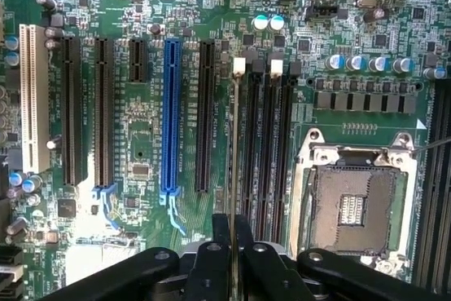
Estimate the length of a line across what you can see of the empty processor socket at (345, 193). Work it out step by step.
True size ≈ 7.8 cm
Edge pixels: (292, 189), (413, 200)
Apparent size = √((413 − 292)² + (200 − 189)²) = 121 px
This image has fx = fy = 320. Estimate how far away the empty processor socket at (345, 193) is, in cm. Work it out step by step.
Depth = focal length × true size / apparent size = 320 × 7.8 / 121 = 20.6 cm
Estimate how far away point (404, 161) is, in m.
0.19
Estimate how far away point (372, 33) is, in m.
0.19
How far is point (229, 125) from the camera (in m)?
0.20
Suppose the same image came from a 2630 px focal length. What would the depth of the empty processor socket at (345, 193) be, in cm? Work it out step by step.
Depth = focal length × true size / apparent size = 2630 × 7.8 / 121 = 169.5 cm
